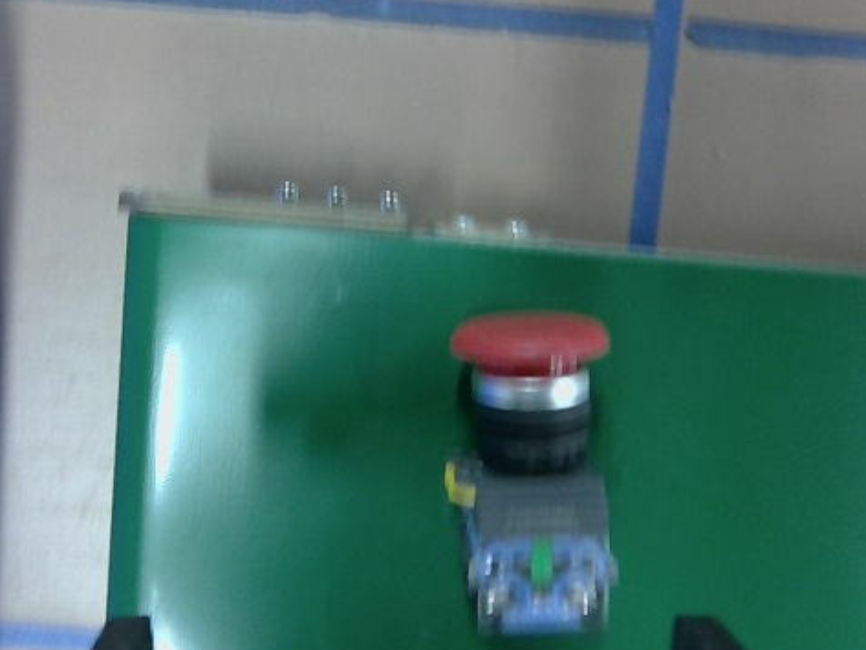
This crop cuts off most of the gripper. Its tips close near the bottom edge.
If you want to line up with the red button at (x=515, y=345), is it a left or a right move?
right

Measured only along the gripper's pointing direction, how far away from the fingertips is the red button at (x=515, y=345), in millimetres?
73

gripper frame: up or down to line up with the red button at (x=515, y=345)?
up

